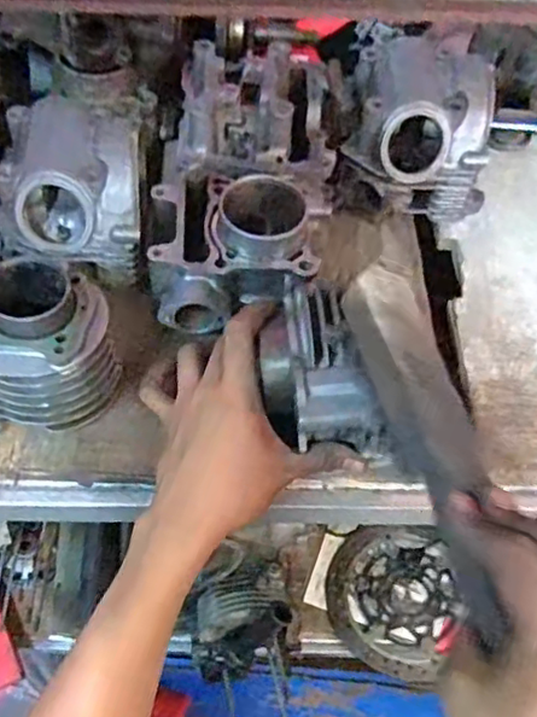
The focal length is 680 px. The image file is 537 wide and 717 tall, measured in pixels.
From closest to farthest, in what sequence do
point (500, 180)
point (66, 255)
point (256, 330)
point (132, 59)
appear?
point (256, 330) → point (66, 255) → point (132, 59) → point (500, 180)

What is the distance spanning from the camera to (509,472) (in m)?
0.502

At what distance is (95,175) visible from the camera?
1.700 ft

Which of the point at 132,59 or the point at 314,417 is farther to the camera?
the point at 132,59

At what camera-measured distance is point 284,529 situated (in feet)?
2.748

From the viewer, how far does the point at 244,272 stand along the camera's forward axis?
20.55 inches

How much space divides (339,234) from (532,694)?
450 millimetres

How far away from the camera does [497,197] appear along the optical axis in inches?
26.36

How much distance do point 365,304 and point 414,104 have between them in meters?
0.259

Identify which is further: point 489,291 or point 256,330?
point 489,291

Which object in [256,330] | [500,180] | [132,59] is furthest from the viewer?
[500,180]

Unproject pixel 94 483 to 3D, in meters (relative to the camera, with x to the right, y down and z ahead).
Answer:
(-0.128, 0.094, 0.486)

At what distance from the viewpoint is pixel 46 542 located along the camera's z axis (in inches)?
37.90

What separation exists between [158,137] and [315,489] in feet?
1.146

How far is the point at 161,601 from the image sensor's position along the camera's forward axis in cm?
40.0

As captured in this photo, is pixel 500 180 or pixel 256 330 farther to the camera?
pixel 500 180

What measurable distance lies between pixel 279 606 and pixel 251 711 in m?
0.252

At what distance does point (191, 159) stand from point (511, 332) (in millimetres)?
295

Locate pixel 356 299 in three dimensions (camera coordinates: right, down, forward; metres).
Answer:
(0.048, -0.028, 0.390)

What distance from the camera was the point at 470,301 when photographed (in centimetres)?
59.8

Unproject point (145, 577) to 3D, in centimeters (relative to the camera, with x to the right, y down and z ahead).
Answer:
(-7.7, 13.8, 40.2)

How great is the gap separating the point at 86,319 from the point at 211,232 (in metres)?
0.120

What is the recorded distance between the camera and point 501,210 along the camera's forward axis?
25.98 inches
